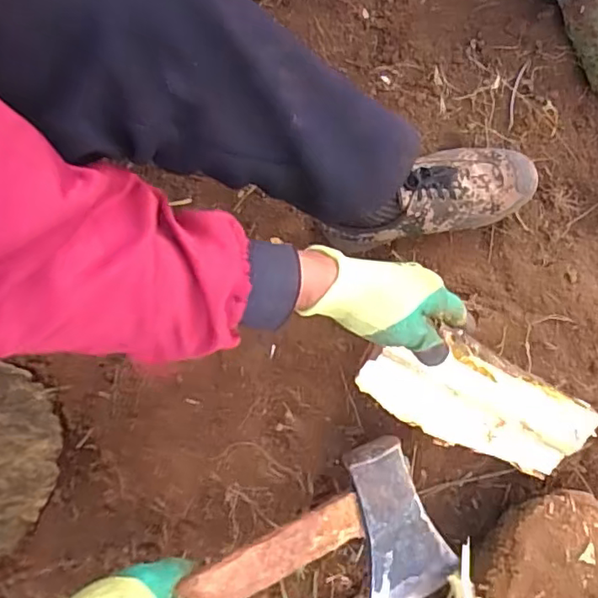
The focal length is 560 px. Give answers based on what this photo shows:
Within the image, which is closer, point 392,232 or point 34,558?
point 392,232

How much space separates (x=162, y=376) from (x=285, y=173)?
345mm

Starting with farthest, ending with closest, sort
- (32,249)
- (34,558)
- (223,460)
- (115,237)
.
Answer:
(34,558)
(223,460)
(115,237)
(32,249)

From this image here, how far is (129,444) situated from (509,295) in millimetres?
453

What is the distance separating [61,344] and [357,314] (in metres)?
0.20

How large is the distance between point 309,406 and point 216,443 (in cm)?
10.5

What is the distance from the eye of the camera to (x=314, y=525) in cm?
56.1

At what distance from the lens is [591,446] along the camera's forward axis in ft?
2.12

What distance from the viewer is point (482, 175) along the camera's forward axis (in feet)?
2.11

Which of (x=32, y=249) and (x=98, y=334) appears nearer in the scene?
(x=32, y=249)

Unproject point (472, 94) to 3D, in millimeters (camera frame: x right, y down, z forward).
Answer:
(244, -283, 702)

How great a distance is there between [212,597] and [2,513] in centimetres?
26.4

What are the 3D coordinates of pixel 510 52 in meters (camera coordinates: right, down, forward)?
(0.304, -0.351, 0.703)

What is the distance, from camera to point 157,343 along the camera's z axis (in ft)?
1.37

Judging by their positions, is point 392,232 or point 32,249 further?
point 392,232

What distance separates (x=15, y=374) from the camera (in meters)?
0.76

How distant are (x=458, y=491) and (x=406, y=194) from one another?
1.154 feet

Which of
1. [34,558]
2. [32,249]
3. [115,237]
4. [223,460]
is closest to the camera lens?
[32,249]

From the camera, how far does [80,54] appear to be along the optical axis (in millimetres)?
302

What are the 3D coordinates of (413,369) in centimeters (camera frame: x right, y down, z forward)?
(11.4, 6.2, 53.1)

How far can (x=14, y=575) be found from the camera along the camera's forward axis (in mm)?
732

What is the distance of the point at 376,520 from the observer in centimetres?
56.3

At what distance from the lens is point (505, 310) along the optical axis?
61.7 cm
